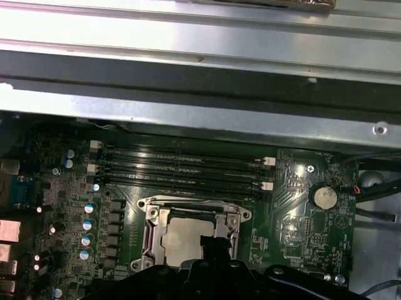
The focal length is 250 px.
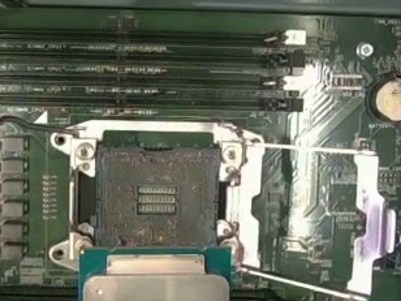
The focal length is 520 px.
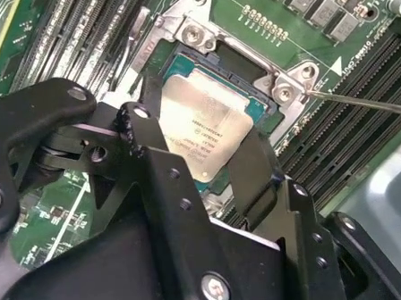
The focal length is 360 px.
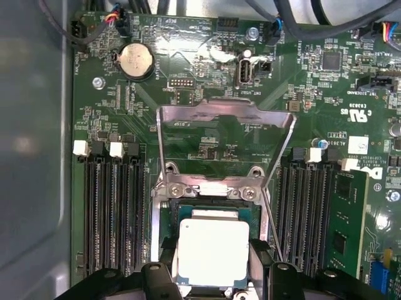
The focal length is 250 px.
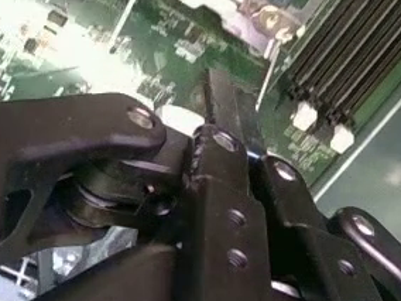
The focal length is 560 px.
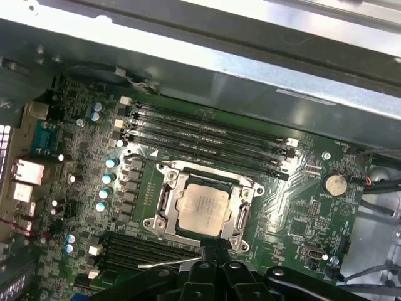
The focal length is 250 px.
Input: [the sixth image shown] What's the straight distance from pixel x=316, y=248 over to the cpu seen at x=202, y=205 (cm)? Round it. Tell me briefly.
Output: Looks like 11 cm.
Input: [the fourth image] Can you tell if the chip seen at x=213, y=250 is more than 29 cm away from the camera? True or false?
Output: False.
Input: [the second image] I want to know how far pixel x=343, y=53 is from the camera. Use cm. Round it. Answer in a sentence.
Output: The camera is 26 cm from pixel x=343, y=53.
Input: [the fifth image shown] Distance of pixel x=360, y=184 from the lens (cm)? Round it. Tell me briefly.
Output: Around 25 cm.
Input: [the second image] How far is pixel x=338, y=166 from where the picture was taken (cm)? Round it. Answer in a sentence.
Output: The camera is 26 cm from pixel x=338, y=166.
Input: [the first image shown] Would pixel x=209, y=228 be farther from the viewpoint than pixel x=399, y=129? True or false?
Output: True.
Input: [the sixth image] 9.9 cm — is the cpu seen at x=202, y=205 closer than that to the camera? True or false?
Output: False.
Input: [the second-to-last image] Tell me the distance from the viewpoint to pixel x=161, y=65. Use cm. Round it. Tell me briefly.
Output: About 24 cm from the camera.
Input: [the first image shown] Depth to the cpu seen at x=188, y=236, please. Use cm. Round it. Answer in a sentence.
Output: The cpu seen at x=188, y=236 sits about 21 cm away.
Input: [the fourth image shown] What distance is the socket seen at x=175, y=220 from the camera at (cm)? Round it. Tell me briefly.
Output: Around 16 cm.
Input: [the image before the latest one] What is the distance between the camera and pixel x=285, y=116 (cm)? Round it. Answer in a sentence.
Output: The camera is 25 cm from pixel x=285, y=116.
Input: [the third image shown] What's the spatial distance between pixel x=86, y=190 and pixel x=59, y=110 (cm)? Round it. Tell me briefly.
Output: approx 9 cm
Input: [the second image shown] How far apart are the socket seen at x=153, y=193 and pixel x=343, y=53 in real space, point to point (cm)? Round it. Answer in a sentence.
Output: I'd say 11 cm.
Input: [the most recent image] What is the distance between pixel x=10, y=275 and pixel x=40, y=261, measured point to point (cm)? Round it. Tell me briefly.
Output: Close to 3 cm.
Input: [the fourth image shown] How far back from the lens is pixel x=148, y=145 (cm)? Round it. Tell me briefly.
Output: Estimated at 16 cm.
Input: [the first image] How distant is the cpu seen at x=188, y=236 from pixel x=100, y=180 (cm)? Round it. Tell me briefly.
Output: Approximately 9 cm.
